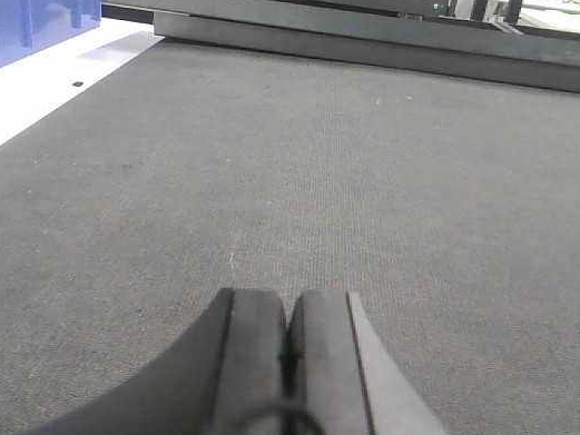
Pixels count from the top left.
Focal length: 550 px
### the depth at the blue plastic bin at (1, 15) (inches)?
29.5

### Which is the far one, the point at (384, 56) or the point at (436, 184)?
point at (384, 56)

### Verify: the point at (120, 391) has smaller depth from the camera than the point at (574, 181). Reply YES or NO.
YES

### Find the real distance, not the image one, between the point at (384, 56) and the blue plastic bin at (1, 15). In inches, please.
25.4

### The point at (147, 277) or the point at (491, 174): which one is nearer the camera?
point at (147, 277)

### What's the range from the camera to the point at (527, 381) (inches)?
11.8

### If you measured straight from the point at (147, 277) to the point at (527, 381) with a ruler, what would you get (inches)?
8.9

